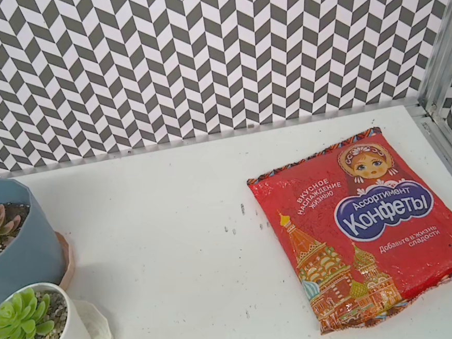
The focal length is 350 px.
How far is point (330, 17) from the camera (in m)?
0.527
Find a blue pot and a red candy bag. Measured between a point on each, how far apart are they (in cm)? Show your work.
Blue pot: at (32, 261), depth: about 42.7 cm
Red candy bag: at (374, 240), depth: about 41.4 cm
Difference in the image plane: about 41.4 cm
Depth difference = 42.7 - 41.4 = 1.3 cm
Total distance = sqrt(difference in the image plane^2 + depth difference^2) = sqrt(41.4^2 + 1.3^2) = 41.4 cm
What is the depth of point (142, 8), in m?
0.496
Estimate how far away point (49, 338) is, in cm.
35.9
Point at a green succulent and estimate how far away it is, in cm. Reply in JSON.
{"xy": [18, 315], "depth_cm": 35.2}
